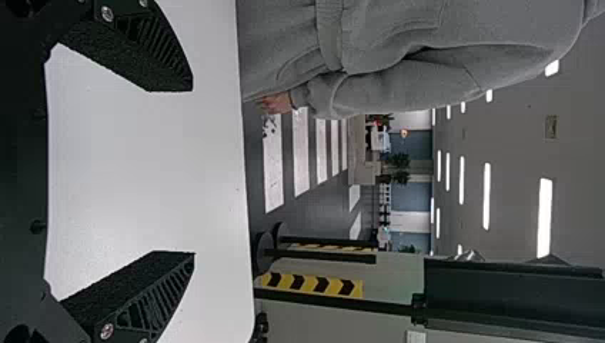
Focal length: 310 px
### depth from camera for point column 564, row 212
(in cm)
around 312.0 centimeters

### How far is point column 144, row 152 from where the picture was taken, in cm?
around 37.4 centimeters

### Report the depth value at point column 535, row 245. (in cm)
around 375.0 centimeters

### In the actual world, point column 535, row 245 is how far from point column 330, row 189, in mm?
around 2742 millimeters

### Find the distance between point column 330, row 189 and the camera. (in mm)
around 4863 millimeters

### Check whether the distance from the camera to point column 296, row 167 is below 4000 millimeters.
yep

